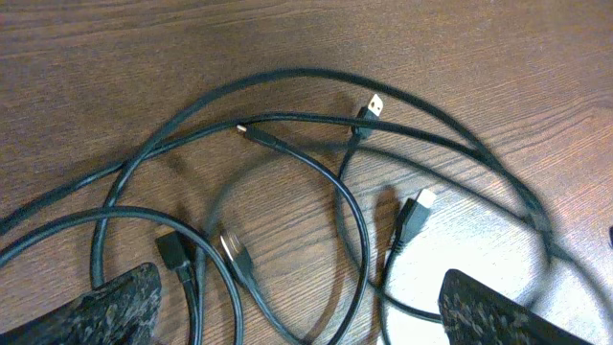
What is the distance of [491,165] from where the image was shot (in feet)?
0.948

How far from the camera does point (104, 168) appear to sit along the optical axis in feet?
0.563

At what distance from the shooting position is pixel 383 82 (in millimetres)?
250

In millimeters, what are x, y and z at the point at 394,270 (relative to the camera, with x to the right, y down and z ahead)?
(67, 75, 240)

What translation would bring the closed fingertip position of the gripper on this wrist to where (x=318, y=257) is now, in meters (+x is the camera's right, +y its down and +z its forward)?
(0.009, 0.025, 0.122)

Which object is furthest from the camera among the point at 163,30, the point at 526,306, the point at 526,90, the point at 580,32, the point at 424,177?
the point at 580,32

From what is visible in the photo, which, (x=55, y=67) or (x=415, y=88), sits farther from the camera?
(x=415, y=88)

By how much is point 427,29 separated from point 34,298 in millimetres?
333

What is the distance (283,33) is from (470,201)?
0.213 metres

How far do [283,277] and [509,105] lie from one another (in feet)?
0.901

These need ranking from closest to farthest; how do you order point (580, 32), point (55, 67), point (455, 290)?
1. point (455, 290)
2. point (55, 67)
3. point (580, 32)

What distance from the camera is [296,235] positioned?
0.697ft

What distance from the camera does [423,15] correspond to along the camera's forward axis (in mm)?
273

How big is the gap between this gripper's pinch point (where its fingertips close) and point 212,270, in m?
0.114

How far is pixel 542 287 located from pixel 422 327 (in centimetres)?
15.2

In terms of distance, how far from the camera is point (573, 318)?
1.044 feet

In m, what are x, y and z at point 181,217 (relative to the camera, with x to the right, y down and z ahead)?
(-0.075, 0.026, 0.186)

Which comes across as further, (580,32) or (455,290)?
(580,32)

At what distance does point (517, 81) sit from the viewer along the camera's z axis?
1.031 feet

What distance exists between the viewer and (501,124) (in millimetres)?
300

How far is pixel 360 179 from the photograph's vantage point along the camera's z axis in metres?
0.235

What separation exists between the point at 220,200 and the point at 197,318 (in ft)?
0.231

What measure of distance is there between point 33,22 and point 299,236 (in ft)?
0.639

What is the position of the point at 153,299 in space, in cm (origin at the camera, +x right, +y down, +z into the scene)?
(-4.5, 3.7, 9.0)

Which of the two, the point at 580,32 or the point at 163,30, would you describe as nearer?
the point at 163,30

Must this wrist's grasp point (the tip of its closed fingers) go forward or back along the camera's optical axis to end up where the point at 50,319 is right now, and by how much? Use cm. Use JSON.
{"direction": "back", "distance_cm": 3.6}

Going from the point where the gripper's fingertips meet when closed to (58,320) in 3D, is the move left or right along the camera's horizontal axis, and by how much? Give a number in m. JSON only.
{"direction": "left", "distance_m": 0.047}
